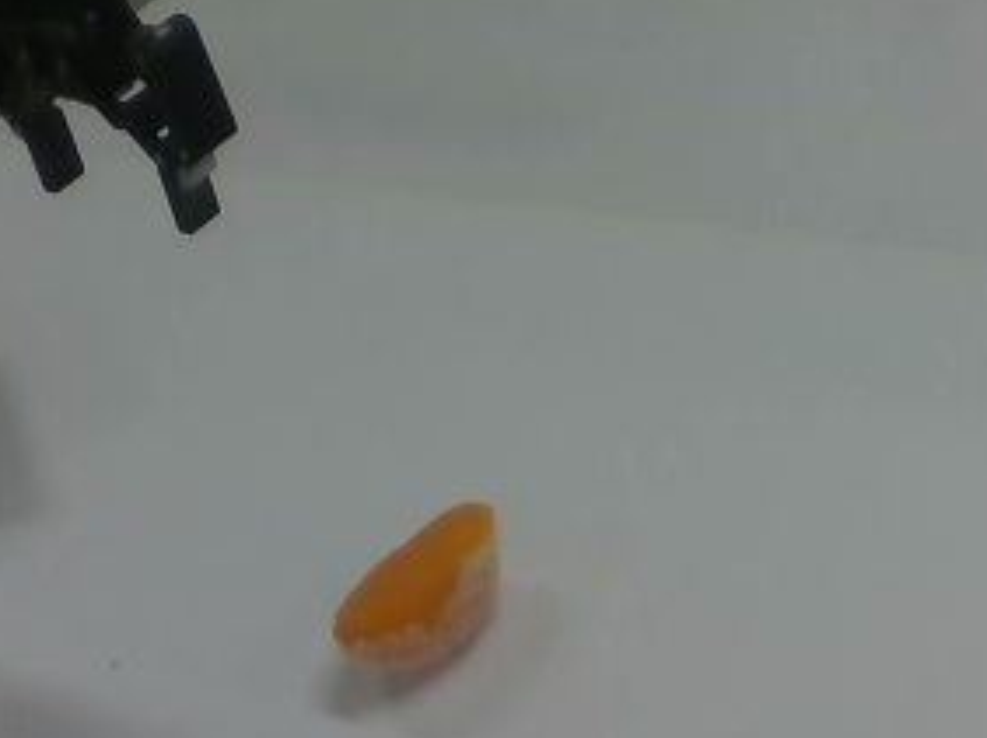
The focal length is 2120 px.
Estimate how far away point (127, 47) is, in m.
0.90
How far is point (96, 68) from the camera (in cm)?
91.0
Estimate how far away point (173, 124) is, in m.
0.90
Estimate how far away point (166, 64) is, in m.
0.88
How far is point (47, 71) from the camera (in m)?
0.94
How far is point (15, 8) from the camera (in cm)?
87.9
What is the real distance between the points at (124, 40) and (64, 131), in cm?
11.4
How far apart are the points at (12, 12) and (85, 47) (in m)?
0.04
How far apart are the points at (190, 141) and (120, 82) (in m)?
0.05
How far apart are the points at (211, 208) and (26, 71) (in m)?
0.10
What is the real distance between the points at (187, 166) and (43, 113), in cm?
10.2
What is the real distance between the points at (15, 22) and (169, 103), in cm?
7.2
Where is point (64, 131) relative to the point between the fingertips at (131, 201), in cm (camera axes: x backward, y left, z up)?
-1.6, 3.4, 3.4
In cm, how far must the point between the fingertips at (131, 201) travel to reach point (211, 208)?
5.7
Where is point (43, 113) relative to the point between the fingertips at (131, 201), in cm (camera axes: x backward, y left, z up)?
-0.5, 4.1, 4.1
